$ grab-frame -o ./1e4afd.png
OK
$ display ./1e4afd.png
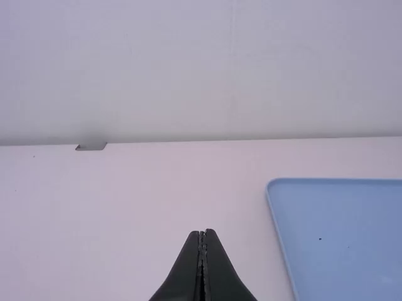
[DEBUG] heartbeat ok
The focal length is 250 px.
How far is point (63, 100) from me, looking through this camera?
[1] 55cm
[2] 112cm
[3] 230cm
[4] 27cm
[1]
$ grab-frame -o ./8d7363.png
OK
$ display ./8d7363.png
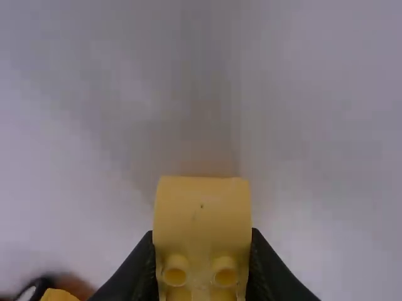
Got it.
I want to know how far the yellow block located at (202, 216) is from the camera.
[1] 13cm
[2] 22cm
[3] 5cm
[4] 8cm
[4]
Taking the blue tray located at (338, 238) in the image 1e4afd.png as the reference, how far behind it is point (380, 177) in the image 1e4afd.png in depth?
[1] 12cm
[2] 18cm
[1]
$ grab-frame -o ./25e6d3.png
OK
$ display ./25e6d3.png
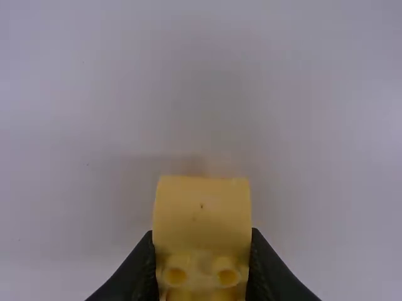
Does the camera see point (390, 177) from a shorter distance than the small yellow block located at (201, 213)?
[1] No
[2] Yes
[1]
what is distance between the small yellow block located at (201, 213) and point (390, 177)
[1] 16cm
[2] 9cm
[2]
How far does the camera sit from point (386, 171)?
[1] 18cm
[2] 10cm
[2]
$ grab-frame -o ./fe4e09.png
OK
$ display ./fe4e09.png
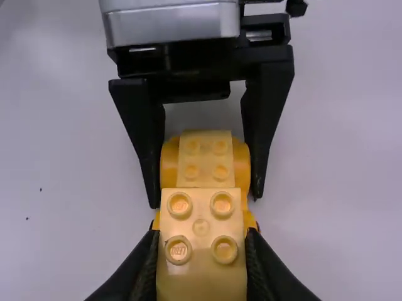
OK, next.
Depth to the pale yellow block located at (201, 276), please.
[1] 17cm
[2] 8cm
[2]
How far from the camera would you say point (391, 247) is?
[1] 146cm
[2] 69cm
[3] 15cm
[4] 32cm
[3]
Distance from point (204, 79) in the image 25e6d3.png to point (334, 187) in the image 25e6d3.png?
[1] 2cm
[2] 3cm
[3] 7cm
[3]
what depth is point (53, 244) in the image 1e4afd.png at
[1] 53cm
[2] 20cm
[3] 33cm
[3]
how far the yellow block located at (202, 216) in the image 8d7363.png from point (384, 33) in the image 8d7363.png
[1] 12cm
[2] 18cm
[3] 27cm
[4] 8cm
[4]
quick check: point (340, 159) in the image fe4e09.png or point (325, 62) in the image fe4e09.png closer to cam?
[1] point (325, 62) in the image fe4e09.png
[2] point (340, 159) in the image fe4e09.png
[2]
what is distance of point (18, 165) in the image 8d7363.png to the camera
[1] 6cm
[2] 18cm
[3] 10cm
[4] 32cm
[3]
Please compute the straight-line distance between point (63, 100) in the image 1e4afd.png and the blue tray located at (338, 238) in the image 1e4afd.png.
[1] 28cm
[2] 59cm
[2]
